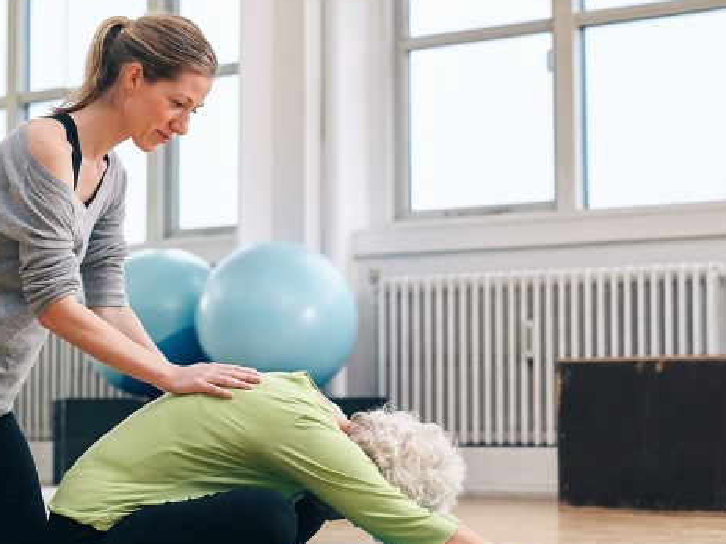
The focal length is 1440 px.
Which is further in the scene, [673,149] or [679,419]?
[673,149]

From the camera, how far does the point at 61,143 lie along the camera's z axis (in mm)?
2284

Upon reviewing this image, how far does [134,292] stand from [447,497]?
2994 mm

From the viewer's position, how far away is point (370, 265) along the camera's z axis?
593 centimetres

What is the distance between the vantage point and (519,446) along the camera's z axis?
18.1 ft

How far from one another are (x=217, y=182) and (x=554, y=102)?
55.1 inches

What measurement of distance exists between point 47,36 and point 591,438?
2.63 m

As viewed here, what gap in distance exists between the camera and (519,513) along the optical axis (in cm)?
464

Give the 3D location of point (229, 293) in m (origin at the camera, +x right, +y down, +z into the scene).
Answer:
(-0.44, 0.07, 4.78)

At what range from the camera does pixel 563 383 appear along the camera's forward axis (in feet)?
15.9

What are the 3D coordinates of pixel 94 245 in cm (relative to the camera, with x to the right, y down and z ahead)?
(-47, -5, 255)

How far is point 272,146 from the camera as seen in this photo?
592 centimetres

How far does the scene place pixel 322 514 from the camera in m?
2.34

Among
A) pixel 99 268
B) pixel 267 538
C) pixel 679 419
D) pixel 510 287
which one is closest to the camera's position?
pixel 267 538

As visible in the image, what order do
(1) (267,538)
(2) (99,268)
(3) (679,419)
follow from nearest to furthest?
(1) (267,538) < (2) (99,268) < (3) (679,419)

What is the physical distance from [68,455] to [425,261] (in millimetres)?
1617

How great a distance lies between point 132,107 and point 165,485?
60cm

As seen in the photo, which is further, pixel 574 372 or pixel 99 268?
pixel 574 372

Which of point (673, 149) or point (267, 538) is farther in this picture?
point (673, 149)

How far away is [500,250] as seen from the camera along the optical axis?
5679mm

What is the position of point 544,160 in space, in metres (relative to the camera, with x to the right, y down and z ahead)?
(0.74, -0.45, 5.86)

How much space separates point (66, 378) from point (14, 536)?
3.39 m

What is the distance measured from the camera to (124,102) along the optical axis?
2.31 meters
